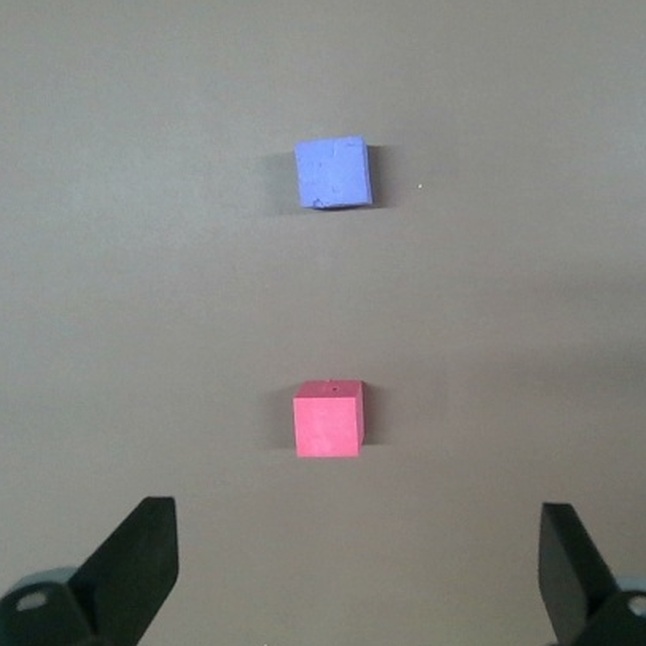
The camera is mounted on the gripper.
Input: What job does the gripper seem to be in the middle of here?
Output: Probably picking up or stacking blocks
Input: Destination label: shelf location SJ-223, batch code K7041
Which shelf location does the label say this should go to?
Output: SJ-223
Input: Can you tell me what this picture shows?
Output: Two small cubes, one blue and one pink, sit on a plain grey surface, with two dark gripper fingers showing at the bottom corners.
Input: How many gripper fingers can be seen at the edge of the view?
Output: There are two gripper fingers in view.
Input: Where along the depth axis is the purple-blue cube at pixel (x=331, y=174), counting from the camera in centimetres?
Output: ~55.7 cm.
